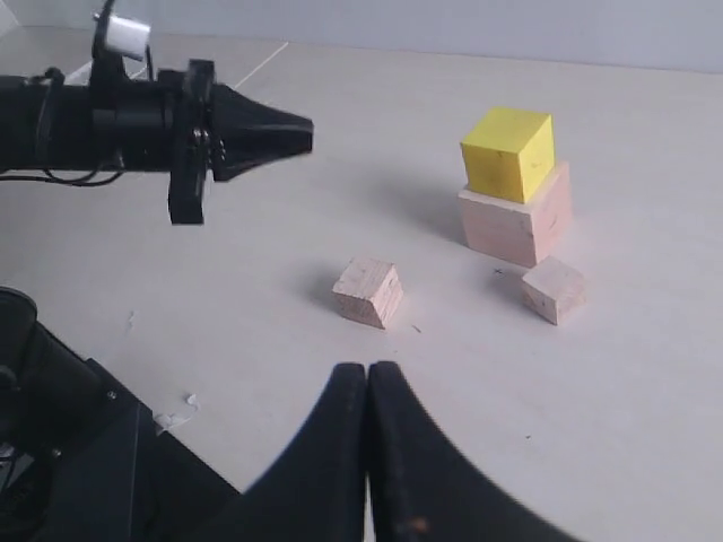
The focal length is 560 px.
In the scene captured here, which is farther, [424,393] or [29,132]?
[424,393]

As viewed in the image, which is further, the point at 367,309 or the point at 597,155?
the point at 597,155

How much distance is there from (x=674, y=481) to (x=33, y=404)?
546 millimetres

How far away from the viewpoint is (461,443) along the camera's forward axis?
1.544 ft

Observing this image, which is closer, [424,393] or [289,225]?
[424,393]

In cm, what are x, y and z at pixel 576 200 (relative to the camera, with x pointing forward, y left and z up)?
(61.6, -23.9, 5.4)

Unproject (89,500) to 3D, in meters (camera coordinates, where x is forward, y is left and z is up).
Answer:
(0.536, 0.258, -0.240)

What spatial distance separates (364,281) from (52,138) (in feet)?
0.977

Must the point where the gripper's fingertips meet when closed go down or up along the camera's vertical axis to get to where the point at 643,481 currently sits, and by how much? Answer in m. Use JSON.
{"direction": "down", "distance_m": 0.136}

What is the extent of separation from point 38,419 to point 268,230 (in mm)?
338

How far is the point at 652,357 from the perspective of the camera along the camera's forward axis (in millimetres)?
470

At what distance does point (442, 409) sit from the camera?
0.496 m

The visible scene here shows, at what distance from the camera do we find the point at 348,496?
7.1 centimetres

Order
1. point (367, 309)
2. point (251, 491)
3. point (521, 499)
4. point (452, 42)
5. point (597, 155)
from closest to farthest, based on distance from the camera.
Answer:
1. point (251, 491)
2. point (521, 499)
3. point (367, 309)
4. point (597, 155)
5. point (452, 42)

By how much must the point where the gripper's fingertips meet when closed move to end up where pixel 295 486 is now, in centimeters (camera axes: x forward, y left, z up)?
(-4.7, 1.0, 0.3)

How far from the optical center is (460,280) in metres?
0.589

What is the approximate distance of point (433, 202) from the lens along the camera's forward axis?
68.6 cm

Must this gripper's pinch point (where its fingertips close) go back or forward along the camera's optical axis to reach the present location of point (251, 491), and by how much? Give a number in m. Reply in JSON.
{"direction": "back", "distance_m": 0.048}

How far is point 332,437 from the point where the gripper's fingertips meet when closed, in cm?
3.5

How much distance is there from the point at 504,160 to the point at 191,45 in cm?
104.1

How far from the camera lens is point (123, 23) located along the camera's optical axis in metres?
0.380

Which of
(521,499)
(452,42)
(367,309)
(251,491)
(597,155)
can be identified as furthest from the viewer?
(452,42)

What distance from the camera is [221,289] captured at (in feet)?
2.286

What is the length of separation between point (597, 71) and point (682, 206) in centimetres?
27.8

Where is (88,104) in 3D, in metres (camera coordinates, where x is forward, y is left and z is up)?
(0.394, 0.190, 0.102)

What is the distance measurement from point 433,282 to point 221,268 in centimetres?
28.9

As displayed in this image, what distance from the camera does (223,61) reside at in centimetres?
119.3
